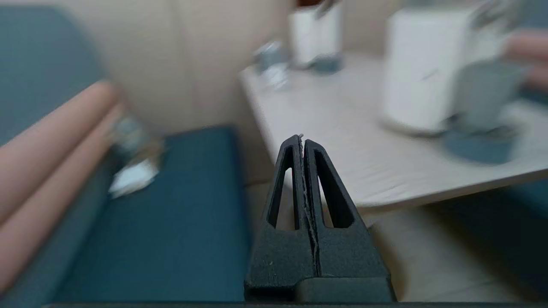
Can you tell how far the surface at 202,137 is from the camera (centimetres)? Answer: Around 138.7 cm.
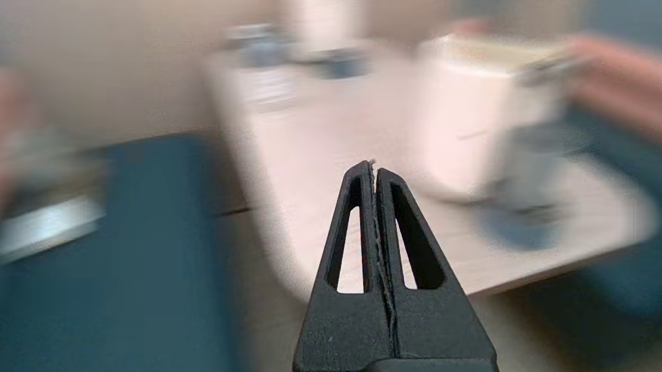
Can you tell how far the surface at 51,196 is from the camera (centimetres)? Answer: Around 107.0 cm.
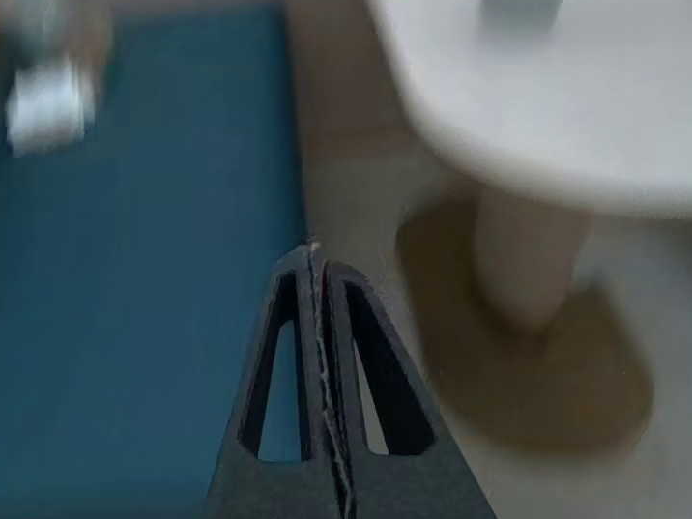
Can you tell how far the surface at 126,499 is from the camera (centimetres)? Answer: Around 55.0 cm.
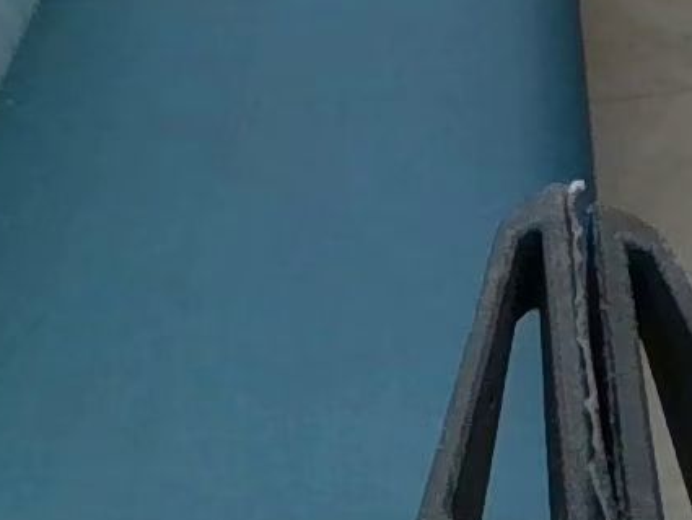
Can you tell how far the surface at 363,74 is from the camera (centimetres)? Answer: Around 83.6 cm.
